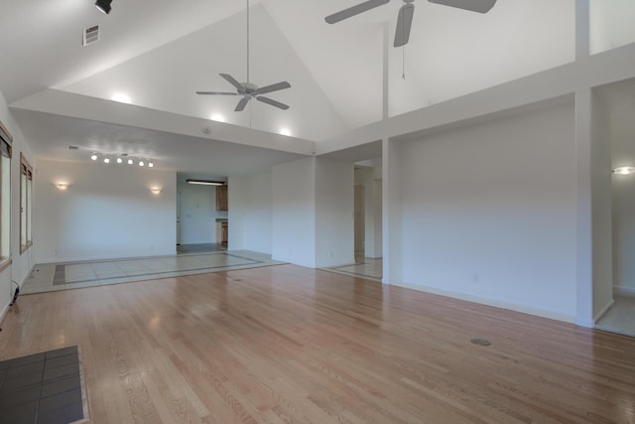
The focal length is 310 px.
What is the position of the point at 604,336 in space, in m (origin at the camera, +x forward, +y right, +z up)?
(3.13, 2.91, -1.26)

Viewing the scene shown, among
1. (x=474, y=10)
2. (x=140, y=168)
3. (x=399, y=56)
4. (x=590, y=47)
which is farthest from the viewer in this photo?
(x=140, y=168)

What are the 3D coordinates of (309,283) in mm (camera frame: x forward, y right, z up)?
(5645, -154, -1304)

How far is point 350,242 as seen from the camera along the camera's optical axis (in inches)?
312

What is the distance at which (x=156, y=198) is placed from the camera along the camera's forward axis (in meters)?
9.39

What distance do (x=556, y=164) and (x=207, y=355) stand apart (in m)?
4.47

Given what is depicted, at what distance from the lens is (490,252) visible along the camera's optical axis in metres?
4.43

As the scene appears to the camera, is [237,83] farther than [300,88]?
No

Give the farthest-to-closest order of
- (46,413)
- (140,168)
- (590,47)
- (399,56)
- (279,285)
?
1. (140,168)
2. (399,56)
3. (279,285)
4. (590,47)
5. (46,413)

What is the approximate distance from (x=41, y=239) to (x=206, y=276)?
4915 millimetres

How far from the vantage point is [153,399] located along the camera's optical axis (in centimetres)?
205

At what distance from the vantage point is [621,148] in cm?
487

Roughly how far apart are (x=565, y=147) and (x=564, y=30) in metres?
2.75

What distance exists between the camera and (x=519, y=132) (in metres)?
4.16

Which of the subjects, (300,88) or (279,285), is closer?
(279,285)

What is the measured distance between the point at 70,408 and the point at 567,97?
541 centimetres

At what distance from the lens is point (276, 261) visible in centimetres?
813

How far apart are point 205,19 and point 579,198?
637 centimetres

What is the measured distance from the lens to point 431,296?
4.75 meters

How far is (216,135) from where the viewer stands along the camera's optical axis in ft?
18.9

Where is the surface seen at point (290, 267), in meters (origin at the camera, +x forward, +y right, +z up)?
(7.29, -0.64, -1.31)

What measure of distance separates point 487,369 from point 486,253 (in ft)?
7.80

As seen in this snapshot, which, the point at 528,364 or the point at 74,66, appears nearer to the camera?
the point at 528,364
